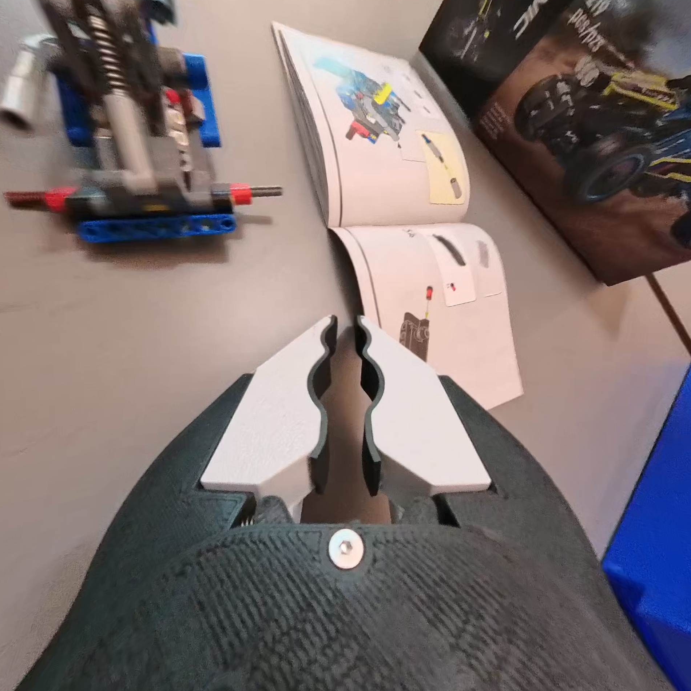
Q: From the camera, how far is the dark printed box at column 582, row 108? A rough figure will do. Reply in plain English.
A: The dark printed box at column 582, row 108 sits about 19 cm away.
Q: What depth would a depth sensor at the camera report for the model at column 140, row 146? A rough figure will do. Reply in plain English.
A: 9 cm from the camera.
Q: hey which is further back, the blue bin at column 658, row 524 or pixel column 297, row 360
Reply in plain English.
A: Probably the blue bin at column 658, row 524.
